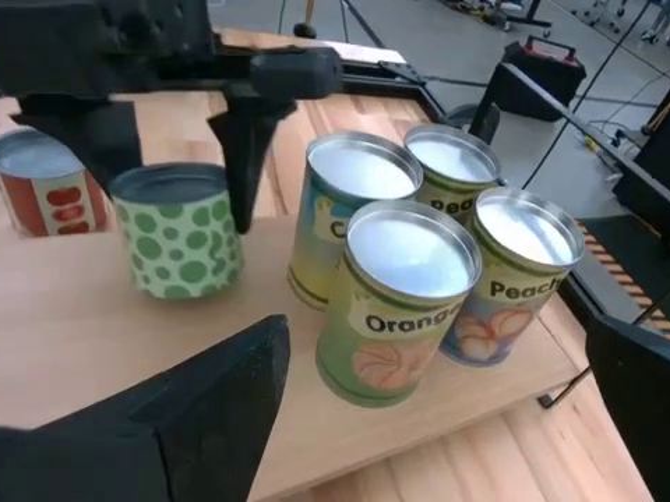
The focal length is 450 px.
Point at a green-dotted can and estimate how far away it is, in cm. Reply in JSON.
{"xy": [177, 229], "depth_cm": 22.4}
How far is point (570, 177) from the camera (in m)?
2.456
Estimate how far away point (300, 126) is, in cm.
54.4
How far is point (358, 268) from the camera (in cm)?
20.6
